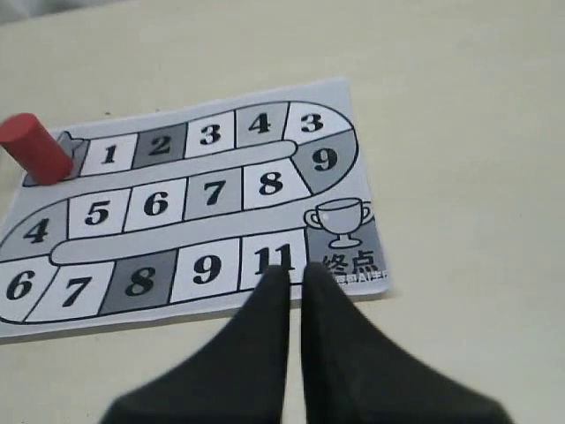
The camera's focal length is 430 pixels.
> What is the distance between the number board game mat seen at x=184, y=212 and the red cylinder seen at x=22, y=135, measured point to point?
around 5.5 inches
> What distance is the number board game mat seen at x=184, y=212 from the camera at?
around 13.1 inches
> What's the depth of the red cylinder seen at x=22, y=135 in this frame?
around 13.3 inches
